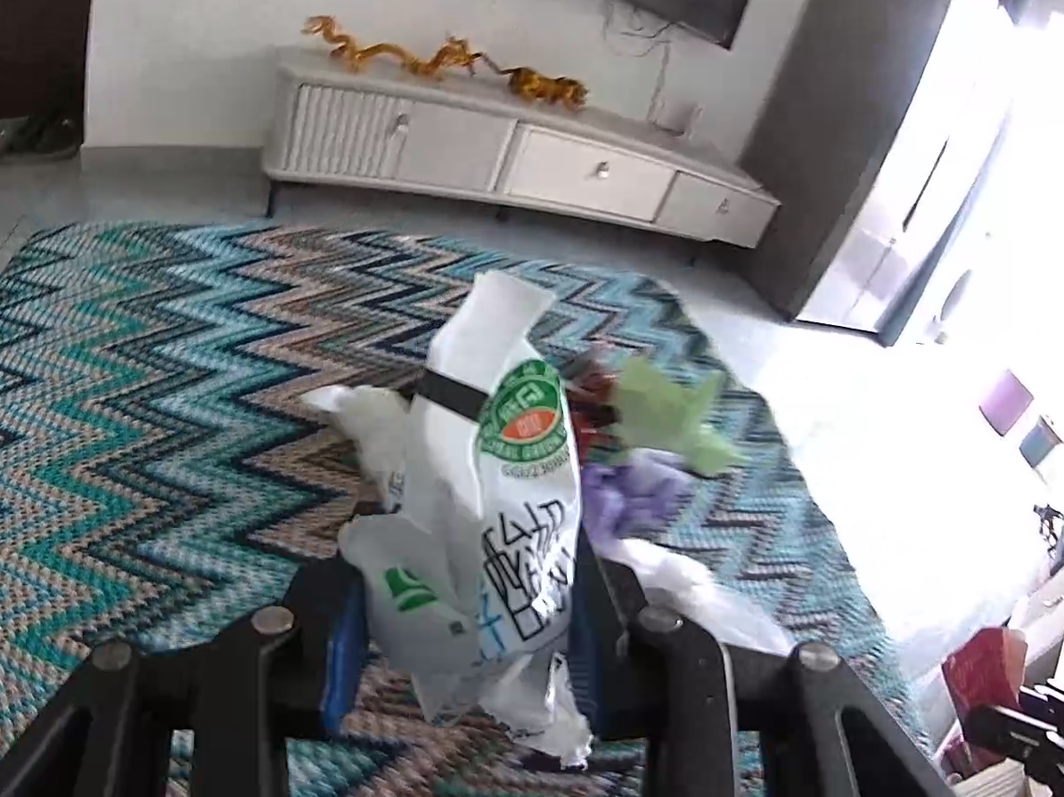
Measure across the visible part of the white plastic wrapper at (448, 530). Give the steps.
Real size ≈ 4.3 cm
Opposite edges: (340, 546), (579, 511)
Size in pixels = sqrt((579 - 340)^2 + (546 - 511)^2) = 242 px
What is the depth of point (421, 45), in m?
1.381
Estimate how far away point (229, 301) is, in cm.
32.7
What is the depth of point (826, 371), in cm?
168.4
